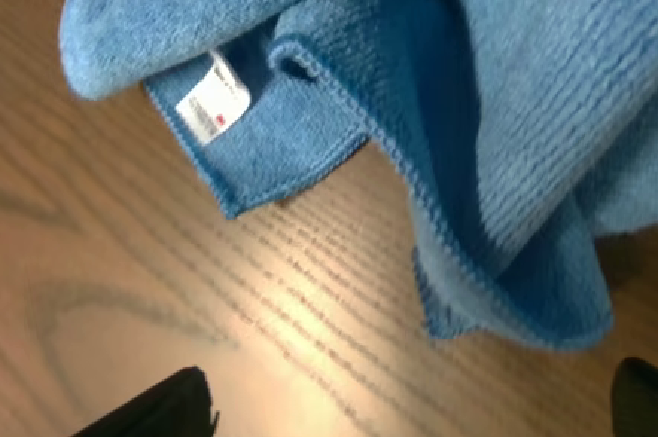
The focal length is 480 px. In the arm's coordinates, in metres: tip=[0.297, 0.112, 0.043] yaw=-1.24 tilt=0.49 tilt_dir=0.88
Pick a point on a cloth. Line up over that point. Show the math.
Cloth: at (611, 76)
Spot straight below the gripper: (446, 338)
Gap right in the picture ≈ 0.037 m
Gap up in the picture ≈ 0.058 m
Picture right, in the arm's axes = (cos(yaw), sin(yaw)) = (cos(-1.24), sin(-1.24)) = (0.325, -0.946)
Picture up, in the arm's axes = (-sin(yaw), cos(yaw)) = (0.946, 0.325)
Move = gap right · picture right + gap up · picture up = 0.037 · (0.325, -0.946) + 0.058 · (0.946, 0.325) = (0.067, -0.016) m
Goal = tip + move = (0.297, 0.112) + (0.067, -0.016) = (0.364, 0.096) m
Distance to move = √(0.067² + (-0.016)²) = 0.069 m
Lined up before the move (within 0.02 m)? 0.069 ≥ 0.02, so no
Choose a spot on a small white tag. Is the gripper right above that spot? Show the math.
Small white tag: at (212, 107)
Spot straight below the gripper: (446, 338)
Gap right in the picture ≈ -0.081 m
Gap up in the picture ≈ 0.072 m
Picture right, in the arm's axes = (cos(yaw), sin(yaw)) = (cos(-1.24), sin(-1.24)) = (0.325, -0.946)
Picture up, in the arm's axes = (-sin(yaw), cos(yaw)) = (0.946, 0.325)
Move = gap right · picture right + gap up · picture up = -0.081 · (0.325, -0.946) + 0.072 · (0.946, 0.325) = (0.042, 0.100) m
Goal = tip + move = (0.297, 0.112) + (0.042, 0.100) = (0.339, 0.212) m
Distance to move = √(0.042² + 0.100²) = 0.108 m
Lined up (within 0.02 m)? 0.108 ≥ 0.02, so no
